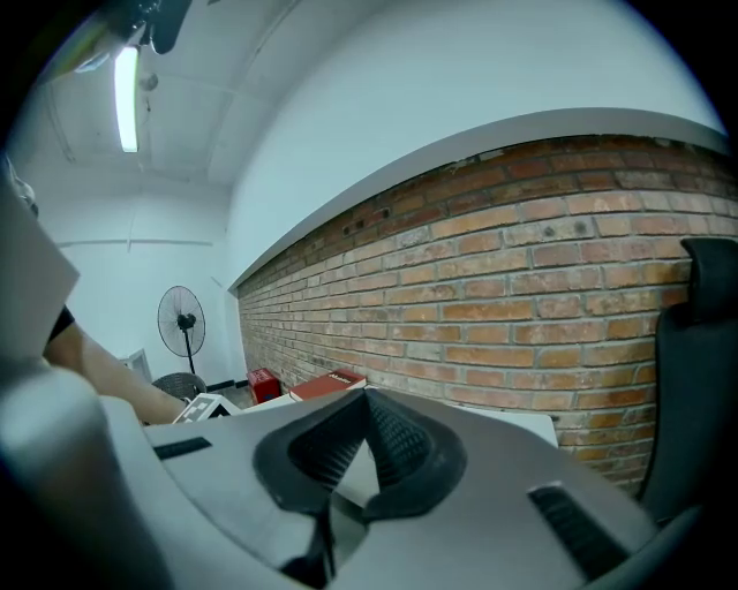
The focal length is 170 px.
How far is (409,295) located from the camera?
515 millimetres

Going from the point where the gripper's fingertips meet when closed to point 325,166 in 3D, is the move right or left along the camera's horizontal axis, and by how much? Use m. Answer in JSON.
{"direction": "left", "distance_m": 0.150}

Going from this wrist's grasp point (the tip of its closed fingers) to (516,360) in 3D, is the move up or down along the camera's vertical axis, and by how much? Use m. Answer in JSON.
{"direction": "down", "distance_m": 0.097}

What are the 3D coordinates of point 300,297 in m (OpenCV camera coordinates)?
(-0.378, 0.001, 0.923)

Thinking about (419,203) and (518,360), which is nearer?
(518,360)

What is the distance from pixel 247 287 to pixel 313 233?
141.4cm

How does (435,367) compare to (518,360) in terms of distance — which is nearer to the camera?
(518,360)

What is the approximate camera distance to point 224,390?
180.2 centimetres

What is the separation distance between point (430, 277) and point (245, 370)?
268.5 centimetres

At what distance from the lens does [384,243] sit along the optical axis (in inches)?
22.23

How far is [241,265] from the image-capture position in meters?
1.324

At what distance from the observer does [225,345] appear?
1.935 meters

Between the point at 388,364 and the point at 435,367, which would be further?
the point at 388,364

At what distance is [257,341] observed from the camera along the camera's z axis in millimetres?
1523

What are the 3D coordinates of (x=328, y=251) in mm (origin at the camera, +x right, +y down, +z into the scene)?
(-184, -206, 756)

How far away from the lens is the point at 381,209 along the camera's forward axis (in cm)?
56.6

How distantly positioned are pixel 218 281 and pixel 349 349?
2.370 meters

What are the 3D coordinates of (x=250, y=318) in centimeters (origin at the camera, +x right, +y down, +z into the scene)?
(-125.8, 22.2, 164.3)

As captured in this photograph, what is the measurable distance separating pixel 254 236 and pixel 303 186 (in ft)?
2.265

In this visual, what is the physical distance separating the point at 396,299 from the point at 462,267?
0.721 ft

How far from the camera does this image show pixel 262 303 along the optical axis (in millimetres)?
1366

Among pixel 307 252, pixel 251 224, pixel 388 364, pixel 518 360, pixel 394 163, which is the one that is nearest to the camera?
pixel 518 360

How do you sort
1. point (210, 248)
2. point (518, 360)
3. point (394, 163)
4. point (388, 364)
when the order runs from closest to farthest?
1. point (518, 360)
2. point (394, 163)
3. point (388, 364)
4. point (210, 248)

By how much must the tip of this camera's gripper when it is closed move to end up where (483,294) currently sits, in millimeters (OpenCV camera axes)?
(289, -61, 278)

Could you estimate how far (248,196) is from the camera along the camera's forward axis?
1259 mm

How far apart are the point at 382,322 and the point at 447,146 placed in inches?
20.93

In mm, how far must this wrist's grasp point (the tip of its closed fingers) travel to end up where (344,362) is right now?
649
